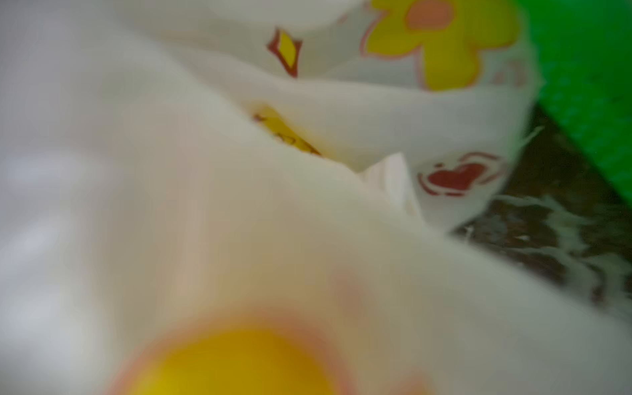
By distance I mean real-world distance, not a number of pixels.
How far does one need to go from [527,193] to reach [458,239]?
0.041 meters

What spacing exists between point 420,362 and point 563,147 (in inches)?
5.07

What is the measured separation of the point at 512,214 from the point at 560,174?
2.8cm

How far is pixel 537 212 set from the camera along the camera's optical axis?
125 mm

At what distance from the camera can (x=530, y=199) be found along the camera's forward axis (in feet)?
0.411

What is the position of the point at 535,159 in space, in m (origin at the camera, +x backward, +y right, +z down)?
(-0.124, 0.117, -0.019)

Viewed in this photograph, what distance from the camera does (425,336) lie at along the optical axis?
4.41 inches

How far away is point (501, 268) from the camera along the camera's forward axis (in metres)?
0.126

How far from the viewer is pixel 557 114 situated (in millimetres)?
118

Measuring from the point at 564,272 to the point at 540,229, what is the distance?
2.3 cm

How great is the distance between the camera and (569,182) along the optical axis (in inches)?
4.72

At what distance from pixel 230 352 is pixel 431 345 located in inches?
3.72

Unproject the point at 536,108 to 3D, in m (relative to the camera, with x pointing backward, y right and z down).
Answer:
(-0.122, 0.116, -0.043)

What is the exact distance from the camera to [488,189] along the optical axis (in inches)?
5.16

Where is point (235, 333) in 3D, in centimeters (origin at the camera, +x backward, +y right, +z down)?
(-10.5, -3.8, 6.0)

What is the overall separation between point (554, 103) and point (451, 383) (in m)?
0.138

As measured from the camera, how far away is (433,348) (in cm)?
11.1

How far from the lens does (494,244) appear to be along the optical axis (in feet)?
0.430
